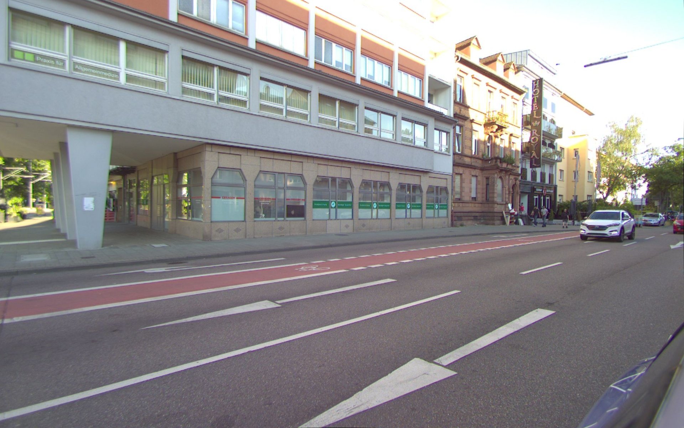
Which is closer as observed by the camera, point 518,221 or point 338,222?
point 338,222

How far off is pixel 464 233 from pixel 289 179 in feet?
38.6

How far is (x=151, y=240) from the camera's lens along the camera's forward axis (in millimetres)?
14190

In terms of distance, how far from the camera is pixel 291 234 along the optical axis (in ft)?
57.4

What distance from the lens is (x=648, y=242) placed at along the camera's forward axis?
1683 cm

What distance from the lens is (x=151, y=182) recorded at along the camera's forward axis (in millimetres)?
20874

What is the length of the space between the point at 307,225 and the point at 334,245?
3610mm

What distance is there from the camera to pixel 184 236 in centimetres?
1586

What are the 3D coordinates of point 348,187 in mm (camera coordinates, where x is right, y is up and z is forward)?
(682, 1274, 20882)

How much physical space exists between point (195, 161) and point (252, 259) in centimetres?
701

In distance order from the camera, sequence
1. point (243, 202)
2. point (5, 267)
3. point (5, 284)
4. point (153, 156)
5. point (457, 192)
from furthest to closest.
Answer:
point (457, 192)
point (153, 156)
point (243, 202)
point (5, 267)
point (5, 284)

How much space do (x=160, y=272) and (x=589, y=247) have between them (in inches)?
632

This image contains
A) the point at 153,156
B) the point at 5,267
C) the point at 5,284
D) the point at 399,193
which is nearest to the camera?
the point at 5,284

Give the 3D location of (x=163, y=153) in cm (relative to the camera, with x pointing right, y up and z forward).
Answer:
(-899, 281, 1826)

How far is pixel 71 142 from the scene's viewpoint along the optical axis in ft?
38.6

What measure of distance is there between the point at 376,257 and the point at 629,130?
49.4m

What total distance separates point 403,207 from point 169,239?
47.6 feet

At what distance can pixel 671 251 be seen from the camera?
1315 centimetres

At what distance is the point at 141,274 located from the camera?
8.54 m

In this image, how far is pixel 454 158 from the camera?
90.7 ft

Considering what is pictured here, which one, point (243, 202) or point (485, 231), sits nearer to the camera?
point (243, 202)

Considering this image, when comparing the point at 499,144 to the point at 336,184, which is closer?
the point at 336,184

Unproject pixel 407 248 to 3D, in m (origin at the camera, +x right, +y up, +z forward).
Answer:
(2.77, -1.47, 13.92)
